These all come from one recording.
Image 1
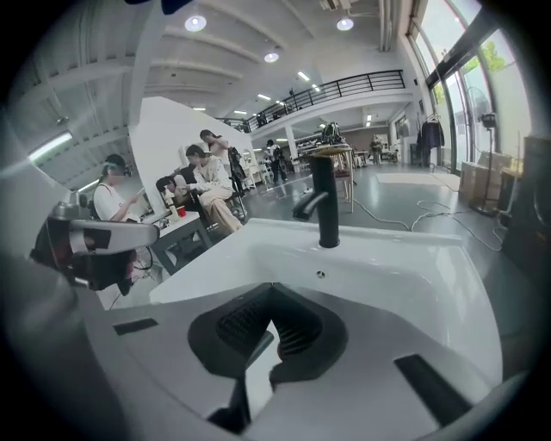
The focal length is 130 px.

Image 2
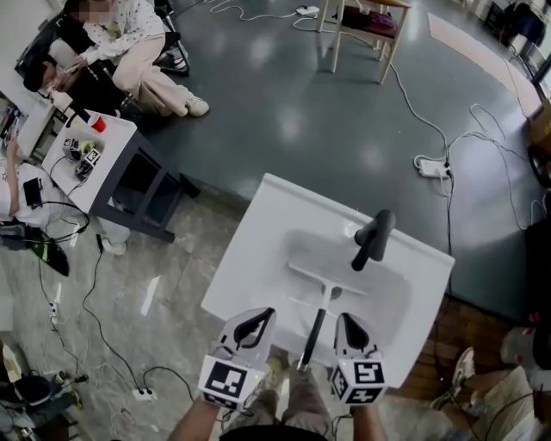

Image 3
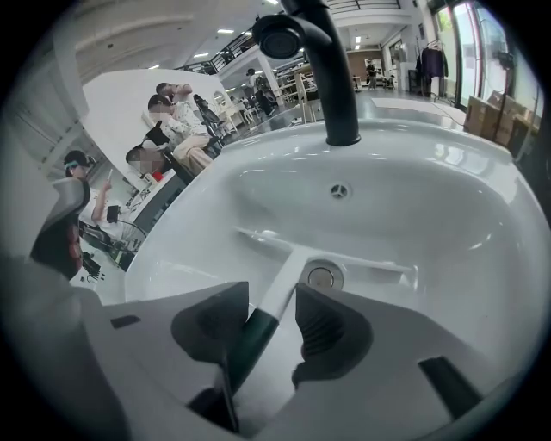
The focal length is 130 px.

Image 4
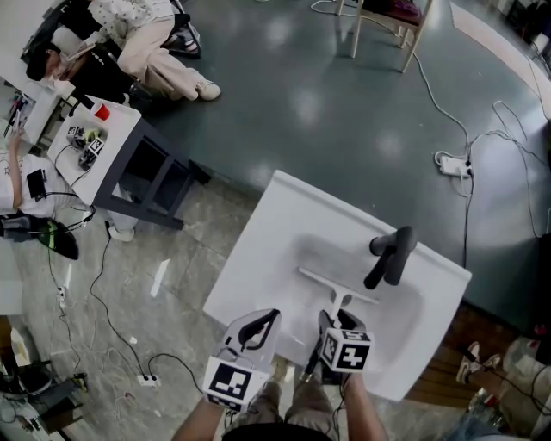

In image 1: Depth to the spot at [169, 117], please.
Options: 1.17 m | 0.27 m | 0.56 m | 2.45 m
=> 2.45 m
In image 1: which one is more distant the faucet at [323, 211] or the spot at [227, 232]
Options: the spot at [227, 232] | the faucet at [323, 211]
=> the spot at [227, 232]
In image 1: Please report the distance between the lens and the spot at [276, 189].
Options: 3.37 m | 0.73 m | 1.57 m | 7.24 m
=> 3.37 m
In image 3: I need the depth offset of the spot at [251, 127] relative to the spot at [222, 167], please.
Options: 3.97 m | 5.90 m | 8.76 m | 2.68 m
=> 2.68 m
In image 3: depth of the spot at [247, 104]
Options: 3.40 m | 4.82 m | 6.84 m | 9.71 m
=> 3.40 m
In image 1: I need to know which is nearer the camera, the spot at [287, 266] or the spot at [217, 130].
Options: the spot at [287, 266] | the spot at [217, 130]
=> the spot at [287, 266]
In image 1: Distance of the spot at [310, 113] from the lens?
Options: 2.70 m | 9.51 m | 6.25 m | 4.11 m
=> 4.11 m
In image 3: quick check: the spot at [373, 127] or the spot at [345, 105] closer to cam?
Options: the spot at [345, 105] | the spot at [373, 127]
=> the spot at [345, 105]
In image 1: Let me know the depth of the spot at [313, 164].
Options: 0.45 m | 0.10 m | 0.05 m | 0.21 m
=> 0.21 m
